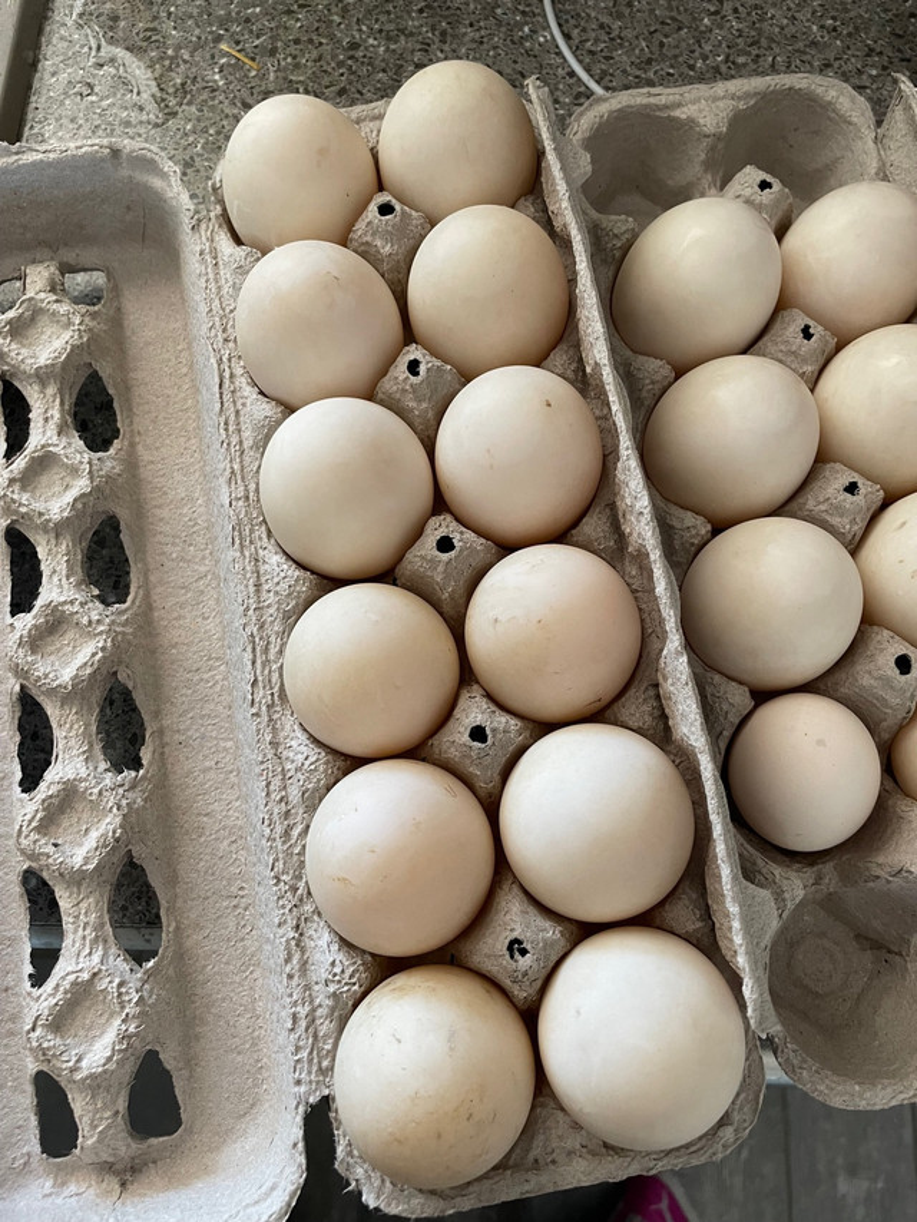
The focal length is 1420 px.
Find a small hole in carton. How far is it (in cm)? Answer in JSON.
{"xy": [42, 927], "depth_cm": 39.2}
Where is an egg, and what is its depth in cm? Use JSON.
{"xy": [642, 1037], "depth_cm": 29.6}
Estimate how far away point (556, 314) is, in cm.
37.1
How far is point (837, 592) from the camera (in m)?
0.338
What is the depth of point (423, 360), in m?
0.362
